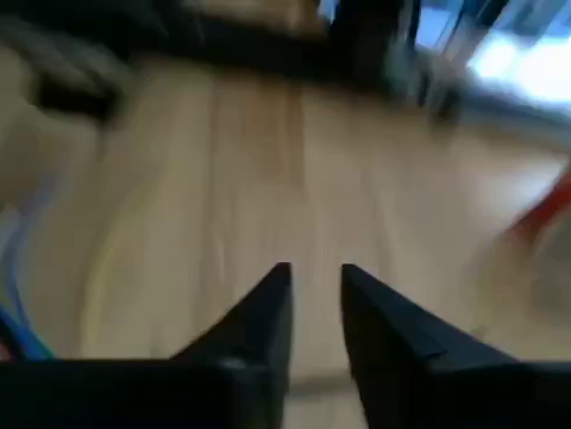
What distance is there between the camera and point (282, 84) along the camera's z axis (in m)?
0.31

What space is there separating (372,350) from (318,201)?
0.531 feet

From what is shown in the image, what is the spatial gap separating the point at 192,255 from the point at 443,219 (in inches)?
6.47

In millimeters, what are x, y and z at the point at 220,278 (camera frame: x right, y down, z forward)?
(-31, 31, 185)

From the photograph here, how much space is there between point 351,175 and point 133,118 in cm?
14.6

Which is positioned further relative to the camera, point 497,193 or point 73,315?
point 497,193

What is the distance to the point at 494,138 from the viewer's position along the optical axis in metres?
0.34

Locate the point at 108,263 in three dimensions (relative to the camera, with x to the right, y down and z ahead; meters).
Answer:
(-0.081, 0.023, 0.175)

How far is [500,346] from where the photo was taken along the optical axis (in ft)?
0.66

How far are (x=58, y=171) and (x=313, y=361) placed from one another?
162 mm

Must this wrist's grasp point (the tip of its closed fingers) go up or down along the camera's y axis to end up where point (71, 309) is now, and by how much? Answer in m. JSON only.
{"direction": "down", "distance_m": 0.021}

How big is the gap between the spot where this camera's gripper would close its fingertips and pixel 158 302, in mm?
92

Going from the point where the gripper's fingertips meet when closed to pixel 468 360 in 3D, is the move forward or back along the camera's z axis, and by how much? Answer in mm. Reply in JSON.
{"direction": "back", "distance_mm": 52}

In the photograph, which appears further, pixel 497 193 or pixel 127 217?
pixel 497 193

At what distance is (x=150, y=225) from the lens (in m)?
0.19

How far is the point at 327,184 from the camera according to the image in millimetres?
248

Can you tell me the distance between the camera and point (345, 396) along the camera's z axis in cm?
16.4

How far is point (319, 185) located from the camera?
24.5 cm

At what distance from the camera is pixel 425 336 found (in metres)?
0.07

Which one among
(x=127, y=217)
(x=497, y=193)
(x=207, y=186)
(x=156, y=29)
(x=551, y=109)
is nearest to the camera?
(x=156, y=29)

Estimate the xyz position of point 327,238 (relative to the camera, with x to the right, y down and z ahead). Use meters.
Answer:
(0.024, 0.014, 0.218)

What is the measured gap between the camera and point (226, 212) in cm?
21.2

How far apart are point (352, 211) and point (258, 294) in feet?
0.54

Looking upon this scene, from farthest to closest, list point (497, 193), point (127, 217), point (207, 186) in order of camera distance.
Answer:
point (497, 193), point (207, 186), point (127, 217)

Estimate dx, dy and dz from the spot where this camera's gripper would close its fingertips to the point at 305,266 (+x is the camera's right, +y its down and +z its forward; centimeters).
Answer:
(0.0, 0.9, 9.3)

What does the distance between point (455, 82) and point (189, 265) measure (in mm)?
286
